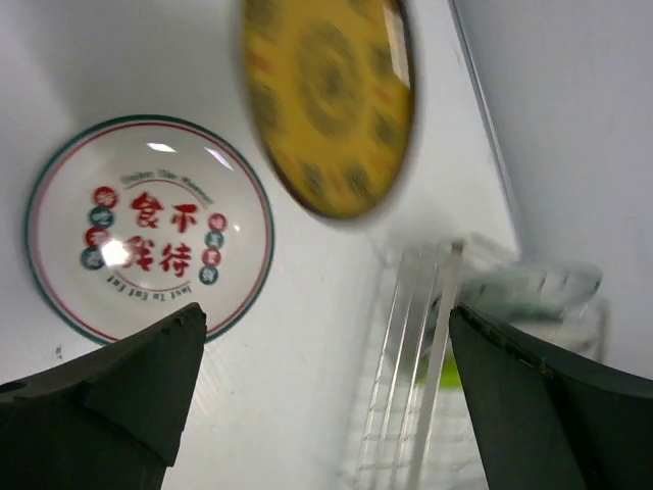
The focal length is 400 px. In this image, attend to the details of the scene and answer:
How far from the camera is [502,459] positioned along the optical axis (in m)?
0.104

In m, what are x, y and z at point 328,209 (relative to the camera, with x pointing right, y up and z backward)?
(-0.002, 0.022, -0.235)

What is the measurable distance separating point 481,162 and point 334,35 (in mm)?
404

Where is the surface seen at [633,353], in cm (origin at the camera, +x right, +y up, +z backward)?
(51.4, -18.0, -67.5)

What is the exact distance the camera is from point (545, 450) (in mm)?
83

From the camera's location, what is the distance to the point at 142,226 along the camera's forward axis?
0.967 feet

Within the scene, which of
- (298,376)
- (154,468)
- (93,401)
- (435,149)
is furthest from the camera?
(435,149)

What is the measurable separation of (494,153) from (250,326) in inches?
17.91

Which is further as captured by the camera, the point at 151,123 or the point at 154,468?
the point at 151,123

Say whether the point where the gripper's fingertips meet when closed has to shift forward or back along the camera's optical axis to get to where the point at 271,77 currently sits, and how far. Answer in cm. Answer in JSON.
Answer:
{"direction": "forward", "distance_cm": 6.9}

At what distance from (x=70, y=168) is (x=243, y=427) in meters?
0.248

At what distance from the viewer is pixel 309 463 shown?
0.396m

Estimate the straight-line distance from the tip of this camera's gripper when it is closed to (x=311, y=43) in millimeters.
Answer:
164

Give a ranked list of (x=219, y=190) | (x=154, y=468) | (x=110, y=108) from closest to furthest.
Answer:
(x=154, y=468) < (x=110, y=108) < (x=219, y=190)

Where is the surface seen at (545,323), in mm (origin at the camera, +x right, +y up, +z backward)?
(208, -73, -387)

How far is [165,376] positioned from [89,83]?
0.256 m

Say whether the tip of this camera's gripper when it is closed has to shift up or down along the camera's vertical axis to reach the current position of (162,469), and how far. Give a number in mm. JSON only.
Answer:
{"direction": "down", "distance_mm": 38}

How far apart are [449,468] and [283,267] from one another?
38.2 centimetres

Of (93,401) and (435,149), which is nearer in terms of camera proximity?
(93,401)

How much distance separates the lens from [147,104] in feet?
0.988

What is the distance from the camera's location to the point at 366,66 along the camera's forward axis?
0.814 ft

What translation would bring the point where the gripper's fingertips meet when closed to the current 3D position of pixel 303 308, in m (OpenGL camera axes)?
(-0.025, -0.036, -0.242)

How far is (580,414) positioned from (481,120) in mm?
575

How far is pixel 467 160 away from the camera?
558 mm

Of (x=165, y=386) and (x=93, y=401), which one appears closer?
(x=93, y=401)

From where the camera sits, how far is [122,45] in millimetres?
290

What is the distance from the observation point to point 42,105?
26.1 cm
